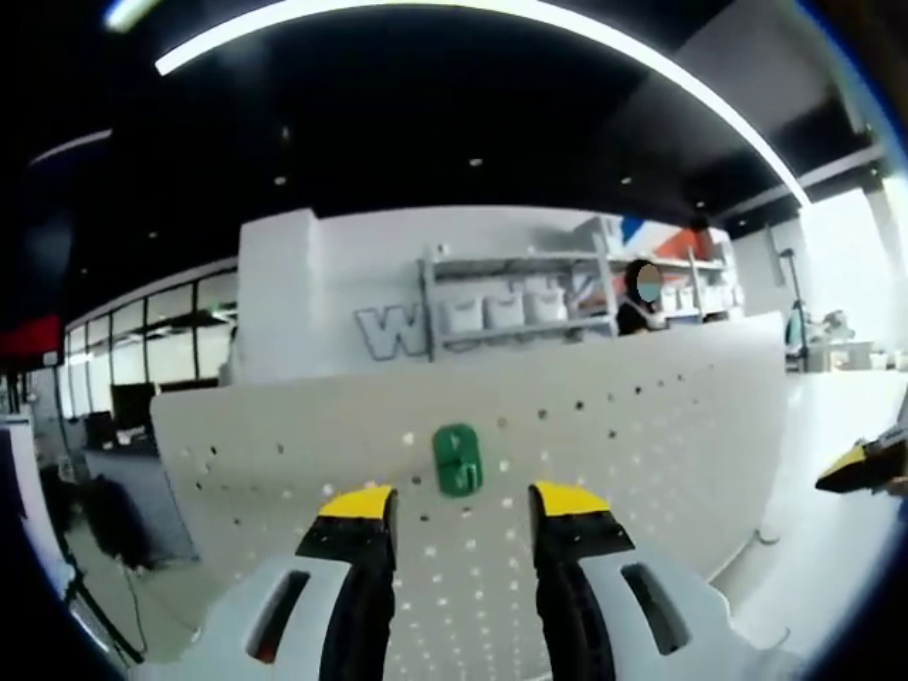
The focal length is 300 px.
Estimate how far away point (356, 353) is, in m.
2.540
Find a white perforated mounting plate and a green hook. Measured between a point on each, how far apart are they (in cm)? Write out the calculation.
White perforated mounting plate: pixel (624, 454), depth ≈ 17.9 cm
Green hook: pixel (457, 460), depth ≈ 15.8 cm
Offset in the image plane ≈ 11.8 cm
Depth offset = 17.9 − 15.8 = 2.1 cm
Distance = √(offset in the image plane² + depth offset²) = √(11.8² + 2.1²) = 12.0 cm
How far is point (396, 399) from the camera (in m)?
0.155
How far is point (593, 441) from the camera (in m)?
0.175
